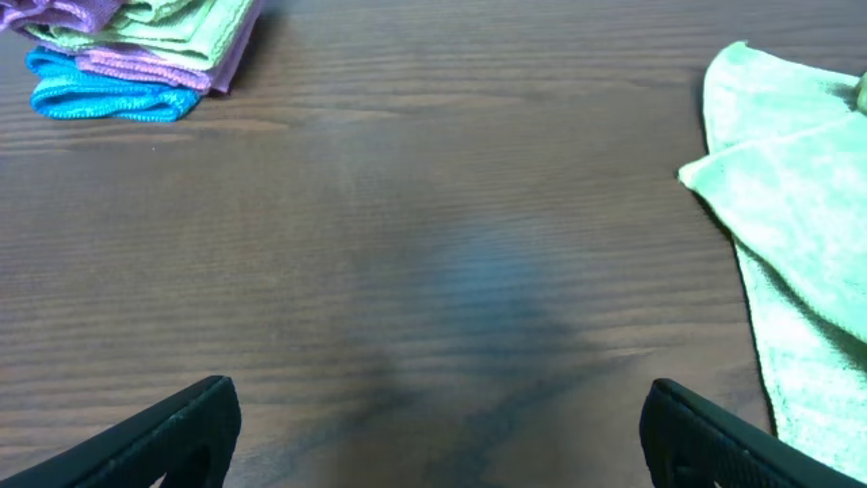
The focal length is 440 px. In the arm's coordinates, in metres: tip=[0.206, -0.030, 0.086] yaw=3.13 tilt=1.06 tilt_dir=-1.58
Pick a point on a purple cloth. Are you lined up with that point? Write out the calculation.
Purple cloth: pixel (125, 61)
Going straight down, the gripper lands at: (434, 467)
Gap right in the image ≈ -0.184 m
Gap up in the image ≈ 0.207 m
Image right, in the arm's axes = (cos(yaw), sin(yaw)) = (cos(3.13), sin(3.13)) = (-1.000, 0.012)
Image up, in the arm's axes = (-sin(yaw), cos(yaw)) = (-0.012, -1.000)
Move = gap right × image right + gap up × image up = -0.184 × (-1.000, 0.012) + 0.207 × (-0.012, -1.000) = (0.182, -0.209) m
Target = tip + move = (0.206, -0.030) + (0.182, -0.209) = (0.388, -0.239) m
Length of the move = √(0.182² + (-0.209)²) = 0.277 m
Lined up (within 0.02 m)? 0.277 ≥ 0.02, so no
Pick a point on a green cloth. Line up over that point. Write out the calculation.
Green cloth: pixel (778, 180)
Going straight down, the gripper lands at: (434, 467)
Gap right in the image ≈ 0.197 m
Gap up in the image ≈ 0.150 m
Image right, in the arm's axes = (cos(yaw), sin(yaw)) = (cos(3.13), sin(3.13)) = (-1.000, 0.012)
Image up, in the arm's axes = (-sin(yaw), cos(yaw)) = (-0.012, -1.000)
Move = gap right × image right + gap up × image up = 0.197 × (-1.000, 0.012) + 0.150 × (-0.012, -1.000) = (-0.199, -0.148) m
Target = tip + move = (0.206, -0.030) + (-0.199, -0.148) = (0.007, -0.178) m
Length of the move = √((-0.199)² + (-0.148)²) = 0.248 m
Already lined up (within 0.02 m)? 0.248 ≥ 0.02, so no
